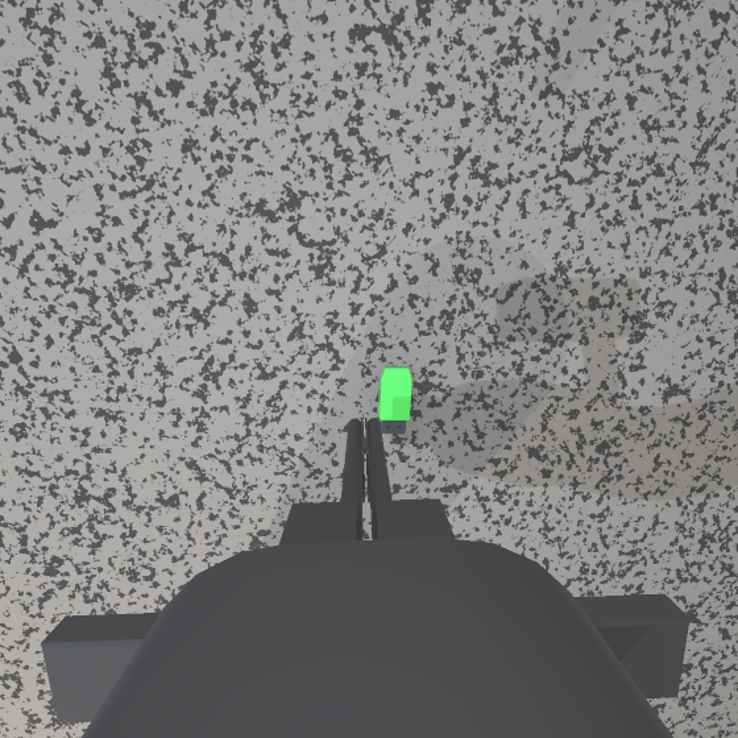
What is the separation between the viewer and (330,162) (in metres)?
0.196

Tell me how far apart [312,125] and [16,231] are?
0.524ft

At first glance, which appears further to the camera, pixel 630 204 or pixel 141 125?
pixel 630 204

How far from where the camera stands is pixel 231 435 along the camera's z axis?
21.9 cm

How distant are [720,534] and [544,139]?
0.282 metres

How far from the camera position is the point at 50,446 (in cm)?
21.3

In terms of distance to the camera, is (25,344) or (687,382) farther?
(687,382)

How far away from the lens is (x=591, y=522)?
248mm

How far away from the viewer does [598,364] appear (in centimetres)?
22.8

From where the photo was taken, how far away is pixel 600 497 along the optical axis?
0.802 feet

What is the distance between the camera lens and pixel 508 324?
0.219 meters

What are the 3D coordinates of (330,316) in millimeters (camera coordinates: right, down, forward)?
(-22, -29, 211)

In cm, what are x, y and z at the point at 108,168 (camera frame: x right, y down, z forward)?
(-13.1, -10.1, 18.9)

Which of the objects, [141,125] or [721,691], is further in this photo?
[721,691]

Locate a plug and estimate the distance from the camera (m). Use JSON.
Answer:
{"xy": [394, 398], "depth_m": 0.213}

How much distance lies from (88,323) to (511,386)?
239 mm

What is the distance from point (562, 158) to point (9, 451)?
0.345 meters

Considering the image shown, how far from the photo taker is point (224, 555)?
23.3 cm
